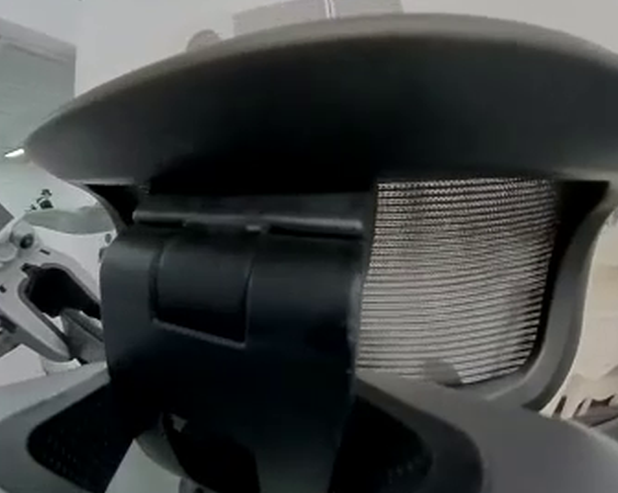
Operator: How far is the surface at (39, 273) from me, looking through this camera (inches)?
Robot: Approximately 7.6 in.
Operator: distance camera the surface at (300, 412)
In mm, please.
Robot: Approximately 72 mm.
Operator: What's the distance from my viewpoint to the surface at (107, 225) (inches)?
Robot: Approximately 42.0 in.
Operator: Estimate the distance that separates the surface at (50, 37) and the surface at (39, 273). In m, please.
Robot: Approximately 2.212 m.
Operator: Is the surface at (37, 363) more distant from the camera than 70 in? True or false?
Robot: False.
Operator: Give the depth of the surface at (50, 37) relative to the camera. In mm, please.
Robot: Approximately 1051 mm.
